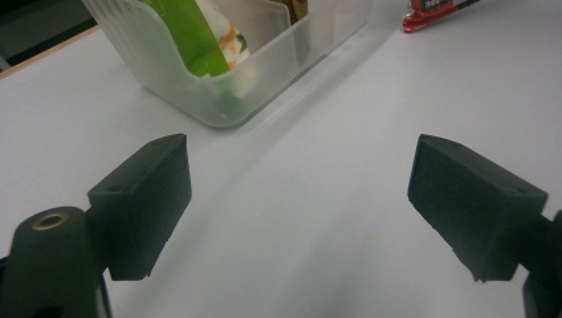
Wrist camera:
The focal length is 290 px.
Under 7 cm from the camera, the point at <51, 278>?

Yep

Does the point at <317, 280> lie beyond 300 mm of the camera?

Nope

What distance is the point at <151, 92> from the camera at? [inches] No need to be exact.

Approx. 10 in

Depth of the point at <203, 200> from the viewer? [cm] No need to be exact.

Approx. 18 cm

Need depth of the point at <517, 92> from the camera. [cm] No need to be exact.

Approx. 22 cm

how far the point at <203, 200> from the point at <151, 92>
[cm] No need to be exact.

Approx. 14 cm

